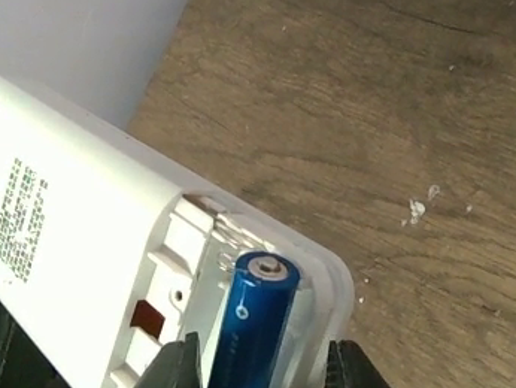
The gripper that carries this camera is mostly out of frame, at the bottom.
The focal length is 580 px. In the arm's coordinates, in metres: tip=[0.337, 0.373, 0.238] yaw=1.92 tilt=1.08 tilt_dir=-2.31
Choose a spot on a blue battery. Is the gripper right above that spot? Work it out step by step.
Blue battery: pixel (267, 279)
Going straight down, the gripper lands at: (288, 377)
Error right in the picture ~ 0.007 m (measured in the arm's xy plane; from this camera angle, the point appears left of the landing spot)
Error up in the picture ~ 0.012 m
Picture right, in the arm's axes = (cos(yaw), sin(yaw)) = (cos(1.92), sin(1.92)) = (-0.342, 0.940)
Picture up, in the arm's axes = (-sin(yaw), cos(yaw)) = (-0.940, -0.342)
Move = error right * picture right + error up * picture up = 0.007 * (-0.342, 0.940) + 0.012 * (-0.940, -0.342) = (-0.014, 0.002) m
New position = tip + move = (0.337, 0.373) + (-0.014, 0.002) = (0.323, 0.375) m
Distance to move = sqrt((-0.014)**2 + 0.002**2) = 0.014 m
Lined up (within 0.02 m)? 0.014 < 0.02, so yes
